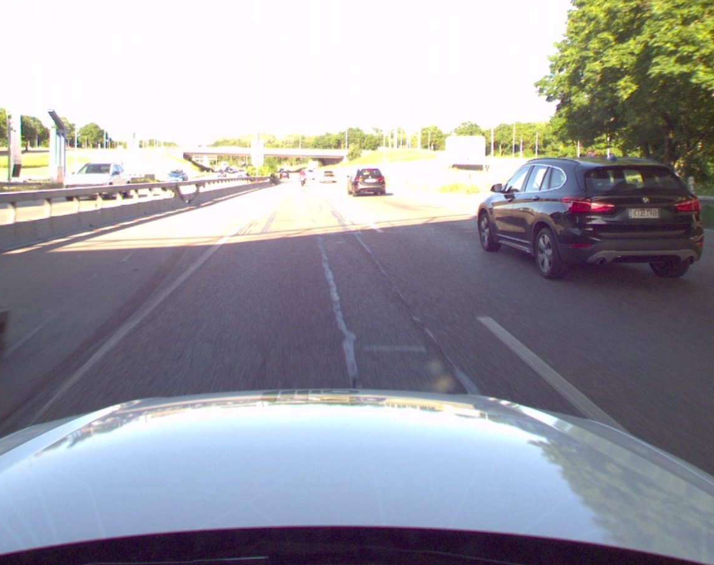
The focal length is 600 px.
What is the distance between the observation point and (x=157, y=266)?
9.19 m

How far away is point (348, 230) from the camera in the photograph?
14.6 metres

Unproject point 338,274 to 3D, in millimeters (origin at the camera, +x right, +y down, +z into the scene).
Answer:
(-305, -142, 8672)

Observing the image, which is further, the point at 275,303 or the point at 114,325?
the point at 275,303

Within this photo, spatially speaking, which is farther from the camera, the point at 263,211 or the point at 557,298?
the point at 263,211

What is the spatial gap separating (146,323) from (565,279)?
497cm

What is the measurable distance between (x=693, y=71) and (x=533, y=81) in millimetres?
26143

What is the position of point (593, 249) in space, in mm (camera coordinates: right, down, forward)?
(2591, -402, 7028)

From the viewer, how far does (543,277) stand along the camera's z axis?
8477 mm

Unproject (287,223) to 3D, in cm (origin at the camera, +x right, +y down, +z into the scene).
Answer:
(-197, -159, 1638)

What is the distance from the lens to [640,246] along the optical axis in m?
6.73

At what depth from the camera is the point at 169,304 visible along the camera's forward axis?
270 inches

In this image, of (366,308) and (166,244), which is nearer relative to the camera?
(366,308)

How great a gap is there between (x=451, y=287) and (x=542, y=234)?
1593mm

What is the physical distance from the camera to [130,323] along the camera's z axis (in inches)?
234

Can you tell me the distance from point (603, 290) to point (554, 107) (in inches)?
1807

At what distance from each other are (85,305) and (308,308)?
8.06 feet

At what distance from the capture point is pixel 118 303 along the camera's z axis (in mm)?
6680

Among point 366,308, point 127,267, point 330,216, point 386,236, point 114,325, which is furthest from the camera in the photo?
point 330,216

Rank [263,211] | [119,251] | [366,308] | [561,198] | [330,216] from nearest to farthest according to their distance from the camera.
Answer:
[366,308] → [561,198] → [119,251] → [330,216] → [263,211]

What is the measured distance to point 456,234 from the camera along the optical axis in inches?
534

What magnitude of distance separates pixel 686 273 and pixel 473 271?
2.64m

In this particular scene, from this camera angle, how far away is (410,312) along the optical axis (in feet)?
21.5
